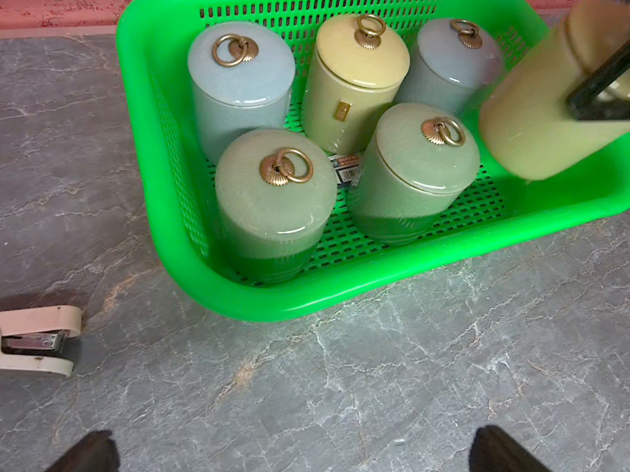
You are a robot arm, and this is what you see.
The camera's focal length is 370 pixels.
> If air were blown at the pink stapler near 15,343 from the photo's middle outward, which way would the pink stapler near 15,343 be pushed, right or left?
left
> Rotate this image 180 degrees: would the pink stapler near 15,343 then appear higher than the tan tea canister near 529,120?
yes
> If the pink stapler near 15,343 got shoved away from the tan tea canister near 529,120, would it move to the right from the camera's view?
no
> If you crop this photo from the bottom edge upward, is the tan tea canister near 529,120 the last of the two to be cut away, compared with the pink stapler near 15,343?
yes
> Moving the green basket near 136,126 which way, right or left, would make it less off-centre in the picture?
right
